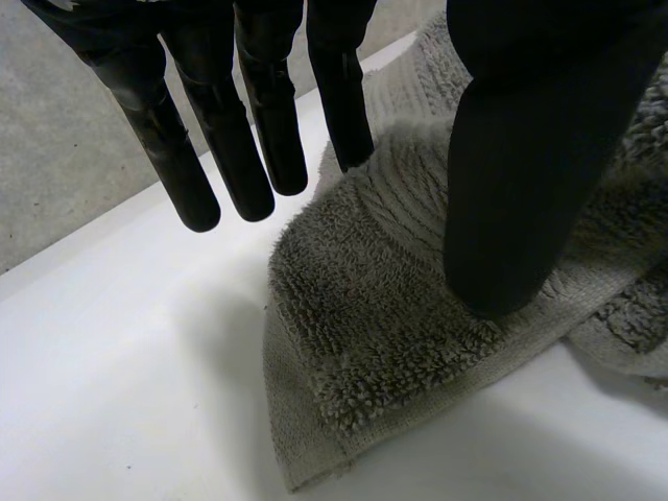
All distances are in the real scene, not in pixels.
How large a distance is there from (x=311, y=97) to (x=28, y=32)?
1.194 ft

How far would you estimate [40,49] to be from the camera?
0.474 m

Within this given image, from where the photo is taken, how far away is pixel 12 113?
471 mm

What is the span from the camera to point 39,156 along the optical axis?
0.493 meters

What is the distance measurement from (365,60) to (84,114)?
0.451m

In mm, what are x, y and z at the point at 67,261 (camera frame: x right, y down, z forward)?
(-303, 8, 460)

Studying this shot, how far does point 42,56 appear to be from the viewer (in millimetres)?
477

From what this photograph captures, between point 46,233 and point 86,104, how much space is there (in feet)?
0.555

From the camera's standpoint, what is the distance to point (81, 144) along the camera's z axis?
516 mm

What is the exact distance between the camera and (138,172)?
558 millimetres

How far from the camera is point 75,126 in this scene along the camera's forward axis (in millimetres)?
508

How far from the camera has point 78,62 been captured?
1.631ft

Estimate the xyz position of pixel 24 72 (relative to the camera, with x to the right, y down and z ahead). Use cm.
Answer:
(-36.0, -21.0, 47.1)

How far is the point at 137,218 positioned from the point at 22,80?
0.201 meters

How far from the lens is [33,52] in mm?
472

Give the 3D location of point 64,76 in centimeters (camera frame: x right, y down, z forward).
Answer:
(-32.8, -21.5, 49.2)
